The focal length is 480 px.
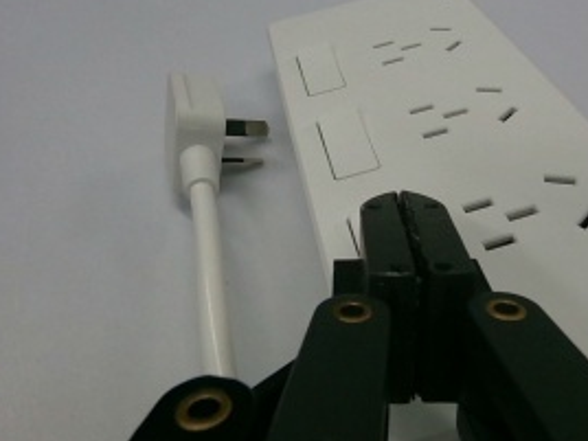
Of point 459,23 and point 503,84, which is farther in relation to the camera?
point 459,23

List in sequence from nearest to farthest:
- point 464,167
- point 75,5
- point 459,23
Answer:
point 464,167
point 459,23
point 75,5

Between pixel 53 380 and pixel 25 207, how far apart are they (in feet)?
0.279

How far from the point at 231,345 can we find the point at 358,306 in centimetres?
4.8

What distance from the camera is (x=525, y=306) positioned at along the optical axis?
6.7 centimetres

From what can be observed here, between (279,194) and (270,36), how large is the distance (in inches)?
2.91

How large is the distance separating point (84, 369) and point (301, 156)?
3.44 inches

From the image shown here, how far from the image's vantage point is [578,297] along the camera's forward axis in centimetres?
9.6

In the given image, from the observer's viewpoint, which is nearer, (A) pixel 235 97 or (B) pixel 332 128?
(B) pixel 332 128

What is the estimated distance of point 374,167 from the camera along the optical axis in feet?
0.445

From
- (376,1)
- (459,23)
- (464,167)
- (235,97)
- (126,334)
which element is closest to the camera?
(464,167)

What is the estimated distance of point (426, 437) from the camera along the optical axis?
7.5 cm

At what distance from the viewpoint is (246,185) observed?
180 mm

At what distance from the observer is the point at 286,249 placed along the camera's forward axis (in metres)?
0.156

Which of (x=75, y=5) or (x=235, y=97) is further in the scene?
(x=75, y=5)

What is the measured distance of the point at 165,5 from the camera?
1.011 ft

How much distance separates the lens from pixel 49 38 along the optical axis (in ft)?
1.017

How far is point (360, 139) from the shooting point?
14.4cm

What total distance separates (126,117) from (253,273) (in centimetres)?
11.9

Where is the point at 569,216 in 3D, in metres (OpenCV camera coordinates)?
(0.067, -0.001, 0.109)

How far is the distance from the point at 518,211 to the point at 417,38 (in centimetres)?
9.2

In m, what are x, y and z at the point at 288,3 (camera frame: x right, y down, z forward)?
(-0.003, -0.126, 0.274)

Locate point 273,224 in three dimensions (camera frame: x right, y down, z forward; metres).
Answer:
(-0.006, 0.001, 0.165)
